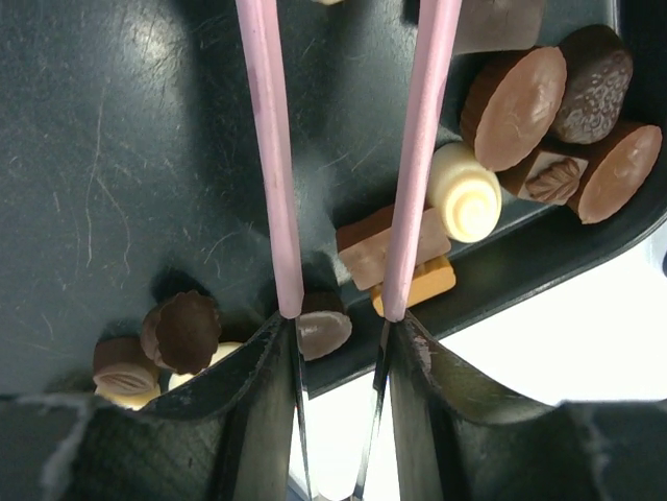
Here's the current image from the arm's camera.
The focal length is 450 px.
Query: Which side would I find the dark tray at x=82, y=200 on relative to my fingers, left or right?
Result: Left.
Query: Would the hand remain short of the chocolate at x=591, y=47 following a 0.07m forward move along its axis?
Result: No.
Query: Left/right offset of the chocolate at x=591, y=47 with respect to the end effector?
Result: 0.074m right.
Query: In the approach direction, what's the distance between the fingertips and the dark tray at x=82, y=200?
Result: Around 0.020m.
